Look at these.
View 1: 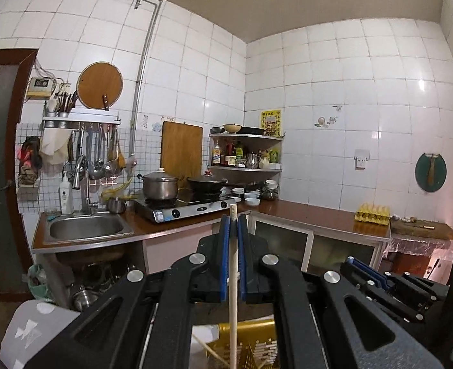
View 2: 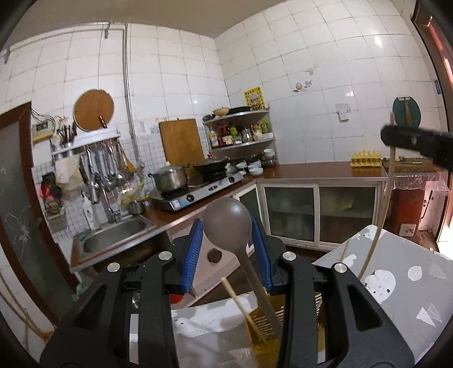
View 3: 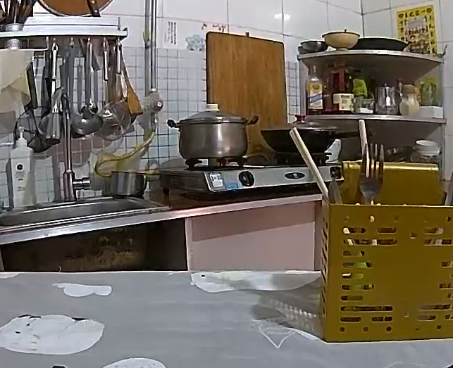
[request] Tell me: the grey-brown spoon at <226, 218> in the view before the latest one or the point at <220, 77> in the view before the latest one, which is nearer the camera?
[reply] The grey-brown spoon at <226, 218> in the view before the latest one.
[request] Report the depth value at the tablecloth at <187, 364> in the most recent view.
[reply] 34 centimeters.
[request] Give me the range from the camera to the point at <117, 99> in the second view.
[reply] 117 centimeters.
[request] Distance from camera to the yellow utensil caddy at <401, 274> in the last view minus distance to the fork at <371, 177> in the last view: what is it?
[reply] -7 centimeters.
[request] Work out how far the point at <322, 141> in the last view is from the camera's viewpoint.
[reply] 170 centimeters.
